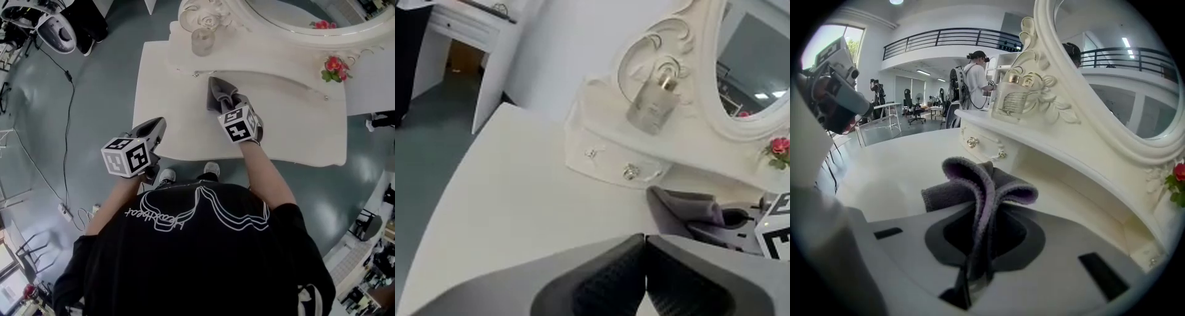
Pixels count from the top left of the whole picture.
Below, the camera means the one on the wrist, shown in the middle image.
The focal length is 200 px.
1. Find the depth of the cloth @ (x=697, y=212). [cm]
25.7 centimetres
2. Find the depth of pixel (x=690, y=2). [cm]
26.0 centimetres
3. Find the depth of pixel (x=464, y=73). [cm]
200.0 centimetres
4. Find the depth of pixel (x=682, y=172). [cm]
49.9 centimetres
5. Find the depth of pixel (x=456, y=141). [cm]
131.3 centimetres
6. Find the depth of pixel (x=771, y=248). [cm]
14.8 centimetres
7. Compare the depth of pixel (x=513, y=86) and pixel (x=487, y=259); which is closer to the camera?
pixel (x=487, y=259)
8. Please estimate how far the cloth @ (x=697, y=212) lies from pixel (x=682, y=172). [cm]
26.1 centimetres
